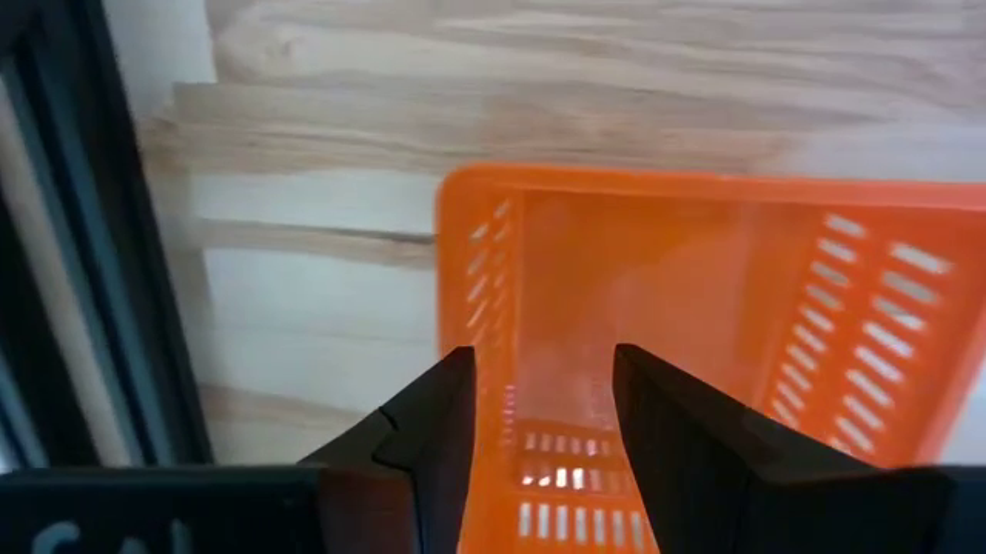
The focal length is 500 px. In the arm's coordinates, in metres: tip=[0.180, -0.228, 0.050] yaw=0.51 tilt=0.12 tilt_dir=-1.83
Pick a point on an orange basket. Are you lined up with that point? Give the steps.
Orange basket: pixel (795, 285)
Where the gripper would land: (545, 260)
Offset right in the picture ≈ 0.081 m
Offset up in the picture ≈ -0.006 m
Picture right, in the arm's axes = (cos(yaw), sin(yaw)) = (cos(0.51), sin(0.51)) = (0.873, 0.488)
Picture up, in the arm's axes = (-sin(yaw), cos(yaw)) = (-0.488, 0.873)
Move = offset right × picture right + offset up × picture up = 0.081 × (0.873, 0.488) + (-0.006) × (-0.488, 0.873) = (0.074, 0.034) m
Goal = tip + move = (0.180, -0.228) + (0.074, 0.034) = (0.254, -0.194) m
Length of the move = √(0.074² + 0.034²) = 0.081 m
Lined up (within 0.02 m)? 0.081 ≥ 0.02, so no
